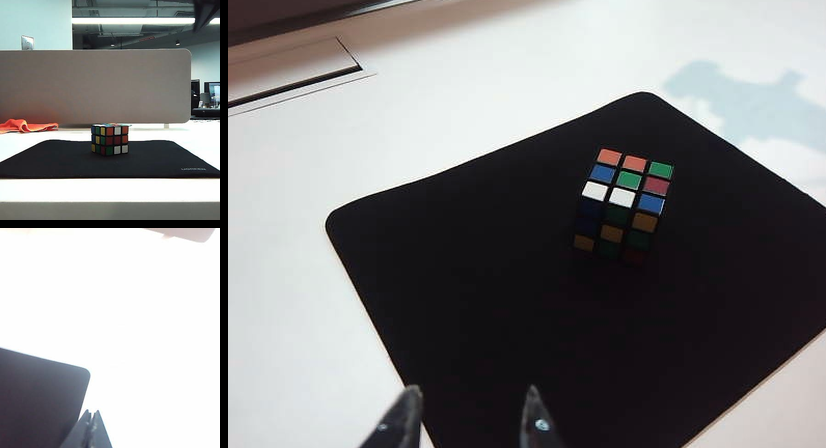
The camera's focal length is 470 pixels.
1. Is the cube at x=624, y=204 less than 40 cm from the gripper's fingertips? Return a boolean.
True
